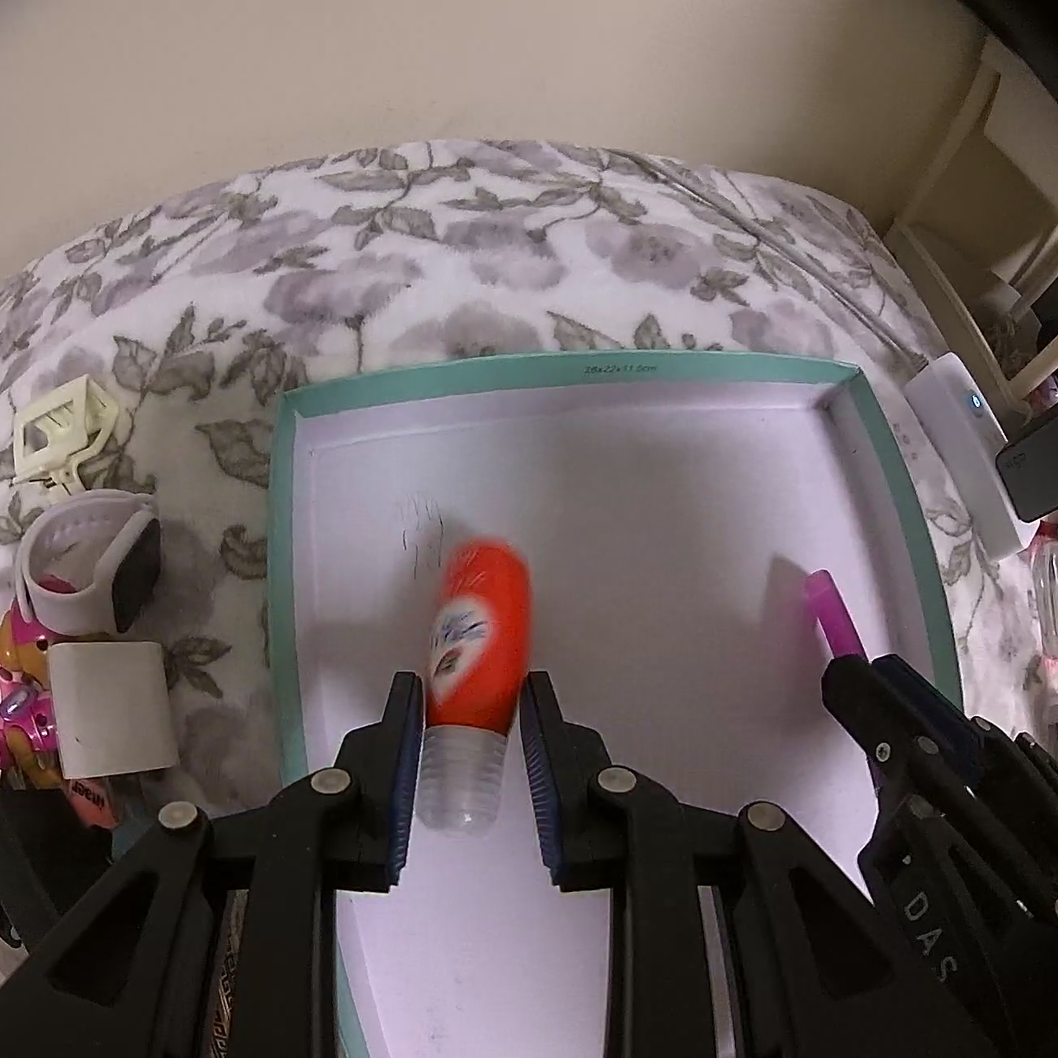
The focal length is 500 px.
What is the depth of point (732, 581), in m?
0.156
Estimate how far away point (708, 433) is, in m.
0.173
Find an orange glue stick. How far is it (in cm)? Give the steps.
Location: (483, 604)
Opposite edges: (428, 682), (518, 690)
Size in the image = √((518 − 428)² + (690 − 682)²) = 90 px
Actual size ≈ 2.1 cm
Distance = focal length × actual size / size in the image = 500 × 2.1 / 90 = 11.7 cm
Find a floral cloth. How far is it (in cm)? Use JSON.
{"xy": [239, 291], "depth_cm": 20.0}
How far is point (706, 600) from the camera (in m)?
0.154
